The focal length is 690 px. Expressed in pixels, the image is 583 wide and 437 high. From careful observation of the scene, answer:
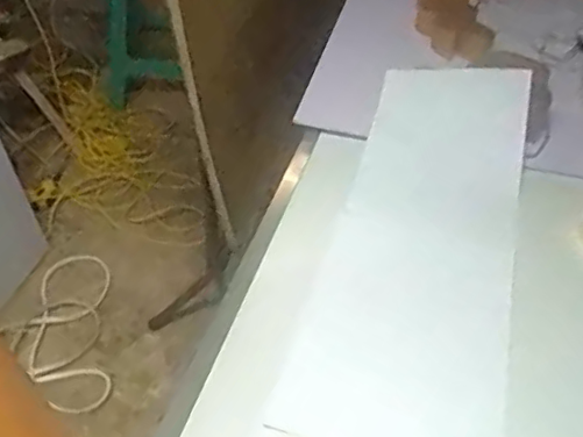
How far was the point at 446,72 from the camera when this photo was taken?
40.90 inches

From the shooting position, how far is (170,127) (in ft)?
7.113

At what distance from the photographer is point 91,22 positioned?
7.685 feet

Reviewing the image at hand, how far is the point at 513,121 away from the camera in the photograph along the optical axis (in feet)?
3.330

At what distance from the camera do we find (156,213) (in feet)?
6.365

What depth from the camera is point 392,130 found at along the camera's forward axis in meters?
1.268

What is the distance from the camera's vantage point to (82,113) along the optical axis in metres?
2.156

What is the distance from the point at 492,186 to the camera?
3.848 ft

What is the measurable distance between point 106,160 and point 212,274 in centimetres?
66.4

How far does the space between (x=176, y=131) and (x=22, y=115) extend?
17.71 inches

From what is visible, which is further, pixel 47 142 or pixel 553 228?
pixel 47 142

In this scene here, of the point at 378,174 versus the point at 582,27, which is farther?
the point at 378,174

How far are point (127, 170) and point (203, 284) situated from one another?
57.9cm

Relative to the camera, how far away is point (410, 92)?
1165mm

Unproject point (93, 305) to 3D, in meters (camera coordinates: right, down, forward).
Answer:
(-0.468, 0.205, 1.670)

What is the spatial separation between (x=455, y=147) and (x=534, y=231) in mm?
437

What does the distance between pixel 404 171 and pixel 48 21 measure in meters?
1.628

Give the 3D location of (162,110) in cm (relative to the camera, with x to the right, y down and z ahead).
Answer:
(-40.0, -33.4, 217.7)

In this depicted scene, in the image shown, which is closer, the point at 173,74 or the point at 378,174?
the point at 378,174

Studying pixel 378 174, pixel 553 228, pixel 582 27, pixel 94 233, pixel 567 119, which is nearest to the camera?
pixel 553 228

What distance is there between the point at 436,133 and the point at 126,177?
109.8cm

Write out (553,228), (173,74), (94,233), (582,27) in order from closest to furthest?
(553,228) → (582,27) → (94,233) → (173,74)

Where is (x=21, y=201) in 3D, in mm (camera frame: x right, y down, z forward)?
(-608, -38, 1597)
